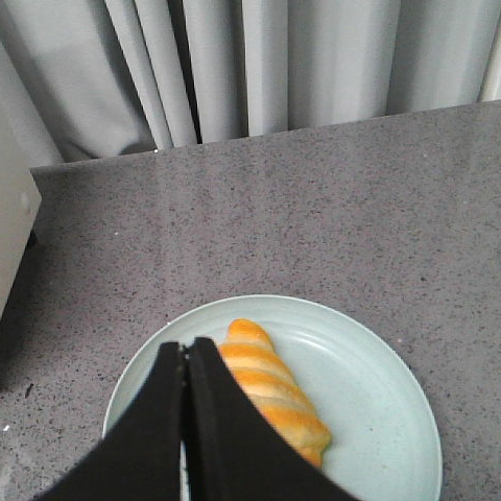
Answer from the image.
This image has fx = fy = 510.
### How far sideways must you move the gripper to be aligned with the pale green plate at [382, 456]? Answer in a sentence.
Seen from the wrist camera, the pale green plate at [382, 456] is offset from the fingertips by 11.5 centimeters to the right.

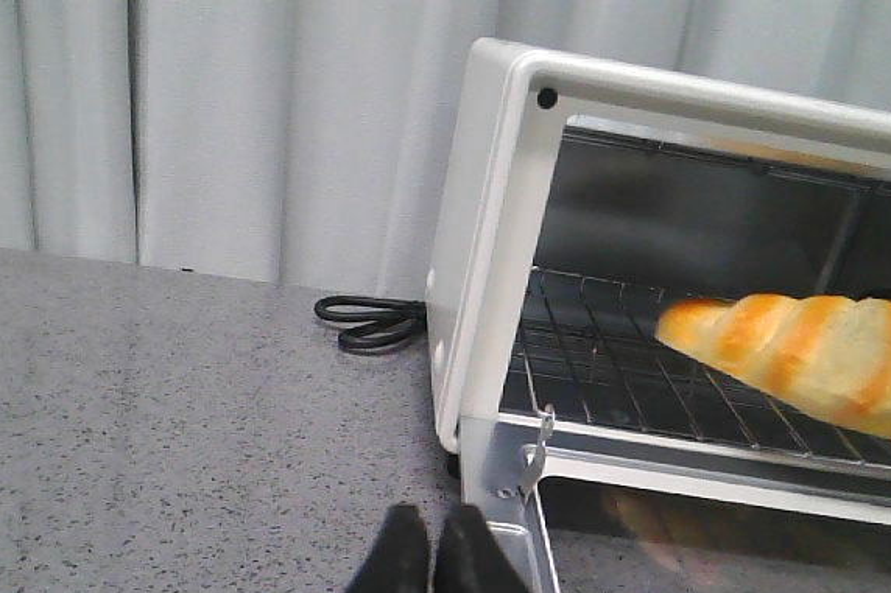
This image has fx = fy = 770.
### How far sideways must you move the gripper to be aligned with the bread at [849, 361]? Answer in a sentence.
Seen from the wrist camera, the bread at [849, 361] is offset from the fingertips by 17.6 centimeters to the right.

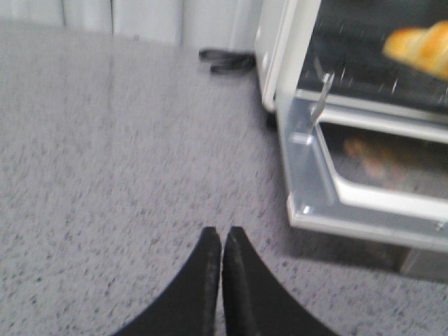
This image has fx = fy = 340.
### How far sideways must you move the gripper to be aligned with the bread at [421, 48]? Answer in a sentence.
Seen from the wrist camera, the bread at [421, 48] is offset from the fingertips by 16.9 centimeters to the right.

